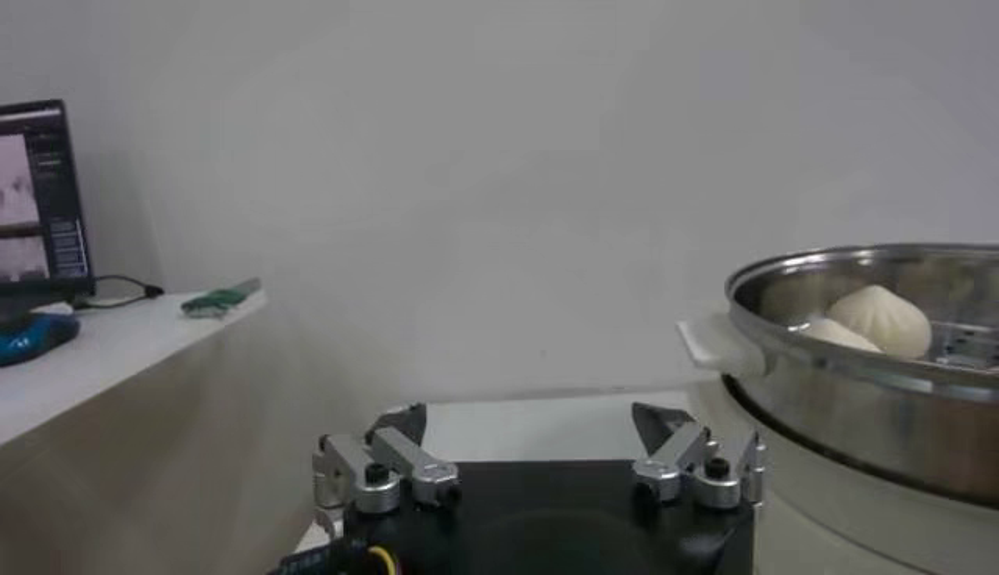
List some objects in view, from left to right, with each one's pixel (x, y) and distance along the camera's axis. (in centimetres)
blue computer mouse: [28, 336]; 45.1 cm
white steamed bun: [828, 330]; 37.1 cm
white steamed bun: [878, 314]; 41.4 cm
metal steamer pot: [931, 424]; 25.5 cm

